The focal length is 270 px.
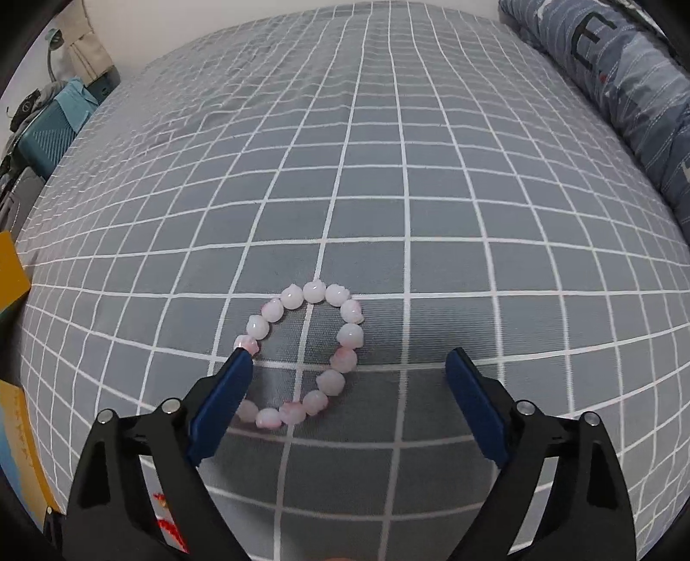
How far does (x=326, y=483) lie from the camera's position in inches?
3.66

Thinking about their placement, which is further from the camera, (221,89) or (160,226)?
(221,89)

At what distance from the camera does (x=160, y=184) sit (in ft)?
0.689

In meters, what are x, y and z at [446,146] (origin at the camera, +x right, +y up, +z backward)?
(0.082, 0.119, -0.201)

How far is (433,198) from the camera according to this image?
0.556 feet

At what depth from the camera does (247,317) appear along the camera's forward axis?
0.444 ft

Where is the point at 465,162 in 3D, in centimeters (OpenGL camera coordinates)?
(9.2, 9.8, -18.9)

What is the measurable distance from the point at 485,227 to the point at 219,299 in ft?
0.560

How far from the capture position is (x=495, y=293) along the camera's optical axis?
132 mm

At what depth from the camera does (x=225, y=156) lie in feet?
0.705

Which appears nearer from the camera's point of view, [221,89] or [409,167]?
[409,167]

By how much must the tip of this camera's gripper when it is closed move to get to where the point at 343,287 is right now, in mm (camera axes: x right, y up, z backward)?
(-6, 34, -3)

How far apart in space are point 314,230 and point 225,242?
62 millimetres

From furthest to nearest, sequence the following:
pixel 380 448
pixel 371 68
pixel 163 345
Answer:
pixel 371 68 > pixel 163 345 > pixel 380 448

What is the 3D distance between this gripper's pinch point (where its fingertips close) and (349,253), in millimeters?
57

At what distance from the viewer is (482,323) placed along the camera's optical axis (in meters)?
0.125

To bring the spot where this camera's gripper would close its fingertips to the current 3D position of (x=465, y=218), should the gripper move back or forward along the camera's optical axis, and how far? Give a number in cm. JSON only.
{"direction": "forward", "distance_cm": 3.0}

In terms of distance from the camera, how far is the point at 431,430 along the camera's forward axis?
0.102 metres

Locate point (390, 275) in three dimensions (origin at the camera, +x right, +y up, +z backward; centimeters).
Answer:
(2.0, 0.4, -14.2)

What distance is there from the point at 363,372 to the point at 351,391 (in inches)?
0.41

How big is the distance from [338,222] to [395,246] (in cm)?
3.9

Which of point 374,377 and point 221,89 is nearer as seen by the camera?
point 374,377

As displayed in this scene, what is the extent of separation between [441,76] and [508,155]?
202 mm

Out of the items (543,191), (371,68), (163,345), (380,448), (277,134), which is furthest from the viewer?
(371,68)

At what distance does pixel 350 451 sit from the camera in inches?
3.94

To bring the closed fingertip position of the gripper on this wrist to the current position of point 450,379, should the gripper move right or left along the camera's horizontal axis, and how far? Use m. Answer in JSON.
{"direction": "right", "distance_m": 0.040}

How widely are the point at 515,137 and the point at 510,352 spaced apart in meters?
0.226
